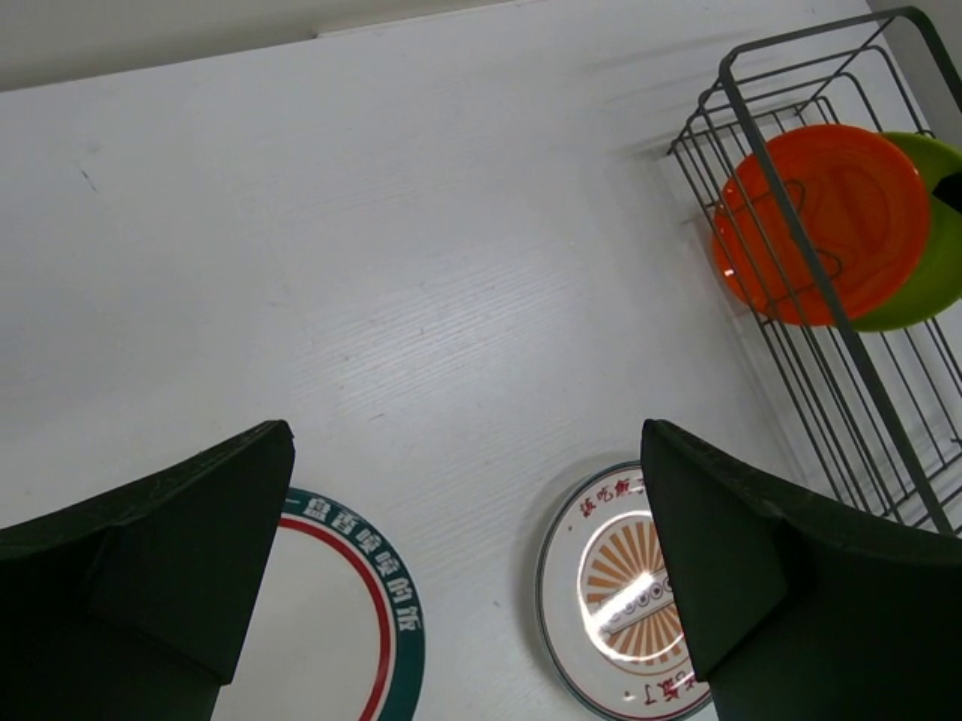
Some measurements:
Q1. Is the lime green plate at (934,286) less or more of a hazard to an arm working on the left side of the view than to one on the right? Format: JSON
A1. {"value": "less"}

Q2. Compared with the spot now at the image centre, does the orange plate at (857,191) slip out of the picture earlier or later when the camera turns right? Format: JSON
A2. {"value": "later"}

